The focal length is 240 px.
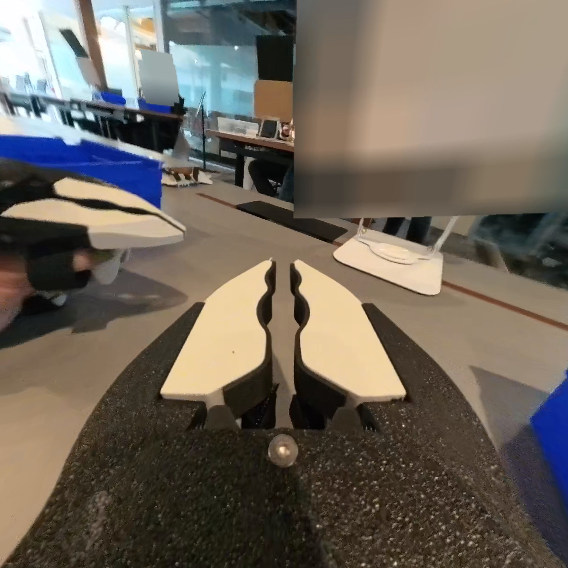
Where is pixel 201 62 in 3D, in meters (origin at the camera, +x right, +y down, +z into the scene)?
(-1.481, -3.968, 4.322)

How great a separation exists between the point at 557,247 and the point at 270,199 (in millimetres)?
2973

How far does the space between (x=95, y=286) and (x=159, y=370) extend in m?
0.248

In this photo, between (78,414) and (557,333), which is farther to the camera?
(557,333)

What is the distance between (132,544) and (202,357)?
39 millimetres

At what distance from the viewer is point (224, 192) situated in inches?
25.90

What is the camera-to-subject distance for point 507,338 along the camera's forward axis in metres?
0.291

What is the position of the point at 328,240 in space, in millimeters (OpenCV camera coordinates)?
(87, -86, 481)

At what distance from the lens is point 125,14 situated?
176.54 inches

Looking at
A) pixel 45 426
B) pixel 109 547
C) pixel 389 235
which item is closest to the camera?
pixel 109 547

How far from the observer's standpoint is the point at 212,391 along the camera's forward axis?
6.3 centimetres

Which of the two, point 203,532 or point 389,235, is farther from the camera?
point 389,235

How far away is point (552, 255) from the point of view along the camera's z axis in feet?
7.491

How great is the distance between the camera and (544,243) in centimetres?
243.2

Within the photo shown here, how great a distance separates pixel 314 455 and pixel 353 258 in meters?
0.385

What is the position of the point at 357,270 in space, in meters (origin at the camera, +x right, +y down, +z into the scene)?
(0.116, -0.022, 0.383)

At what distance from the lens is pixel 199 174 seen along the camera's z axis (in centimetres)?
70.9

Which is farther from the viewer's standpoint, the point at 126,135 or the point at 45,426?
the point at 126,135

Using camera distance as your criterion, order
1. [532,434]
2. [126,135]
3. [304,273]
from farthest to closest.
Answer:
[126,135]
[532,434]
[304,273]

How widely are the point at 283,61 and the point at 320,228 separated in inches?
68.52

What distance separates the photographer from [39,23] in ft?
13.381

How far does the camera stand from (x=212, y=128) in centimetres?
477.7
